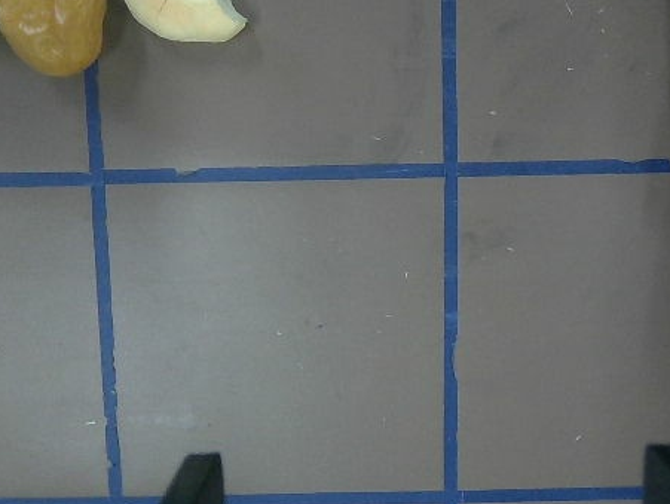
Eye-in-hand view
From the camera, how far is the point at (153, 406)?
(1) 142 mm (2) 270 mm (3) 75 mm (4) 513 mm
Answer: 4
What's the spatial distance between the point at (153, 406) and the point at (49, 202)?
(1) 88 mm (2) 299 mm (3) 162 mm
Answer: 3
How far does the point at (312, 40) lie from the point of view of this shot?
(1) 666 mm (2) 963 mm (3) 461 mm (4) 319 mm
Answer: 3
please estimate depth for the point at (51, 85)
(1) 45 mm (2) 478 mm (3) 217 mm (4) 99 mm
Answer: 2
